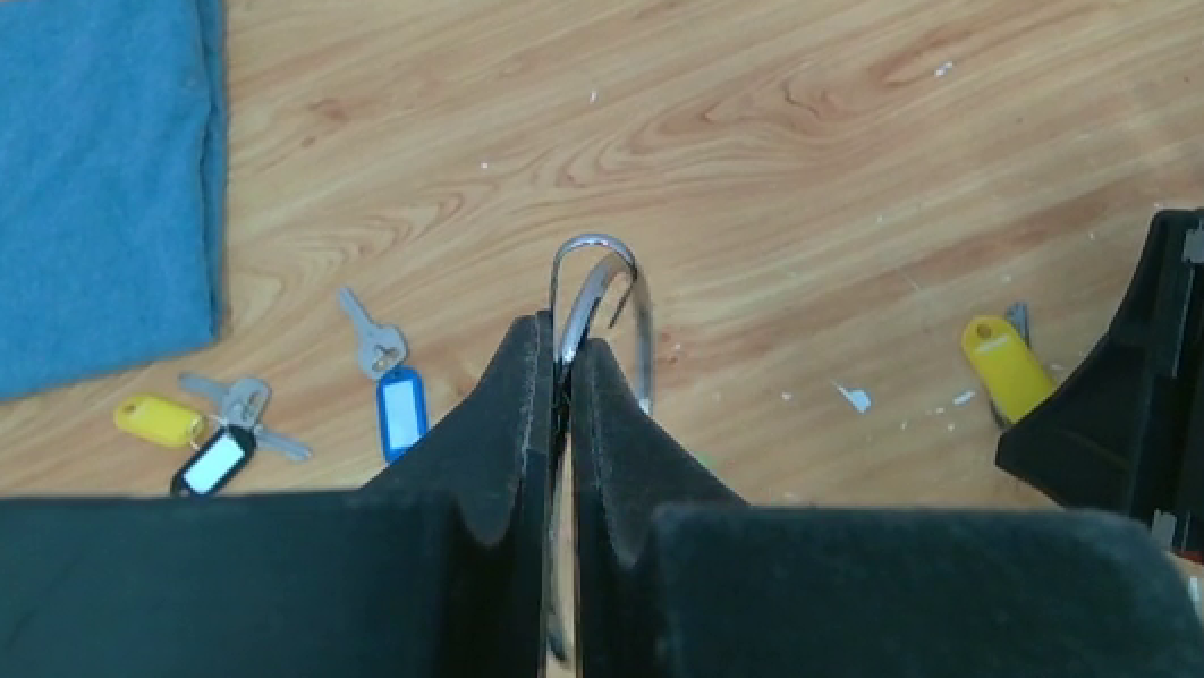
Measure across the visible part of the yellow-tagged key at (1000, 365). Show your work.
Actual size ~ 2.2 cm
Edge pixels: (982, 378), (1027, 348)
Size in pixels = sqrt((1027 - 982)**2 + (378 - 348)**2) = 54 px
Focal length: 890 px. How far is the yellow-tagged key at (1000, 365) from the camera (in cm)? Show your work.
Depth = focal length * actual size / size in pixels = 890 * 2.2 / 54 = 36.3 cm
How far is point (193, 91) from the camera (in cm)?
47.8
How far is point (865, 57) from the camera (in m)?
0.42
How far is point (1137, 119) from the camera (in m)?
0.38
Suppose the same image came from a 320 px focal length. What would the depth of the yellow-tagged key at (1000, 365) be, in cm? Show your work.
Depth = focal length * actual size / size in pixels = 320 * 2.2 / 54 = 13.0 cm
